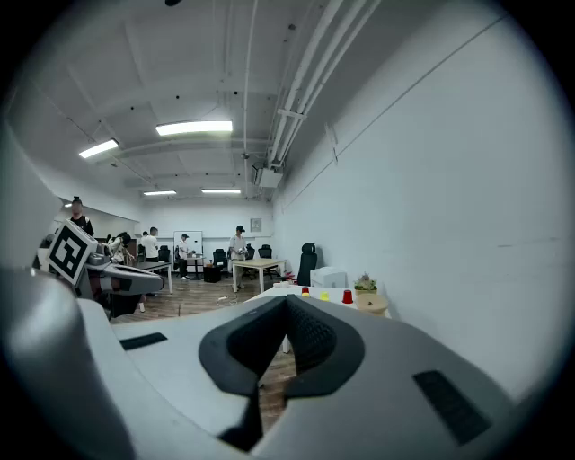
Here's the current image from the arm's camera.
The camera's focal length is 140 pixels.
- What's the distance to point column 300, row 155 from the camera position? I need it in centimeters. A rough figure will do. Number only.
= 266
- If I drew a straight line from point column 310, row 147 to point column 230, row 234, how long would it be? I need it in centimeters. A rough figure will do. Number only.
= 436
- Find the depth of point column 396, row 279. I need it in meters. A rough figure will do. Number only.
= 0.79
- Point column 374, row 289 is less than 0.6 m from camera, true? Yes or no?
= no
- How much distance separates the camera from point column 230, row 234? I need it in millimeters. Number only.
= 5203
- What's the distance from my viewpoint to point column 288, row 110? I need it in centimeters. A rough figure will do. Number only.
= 139
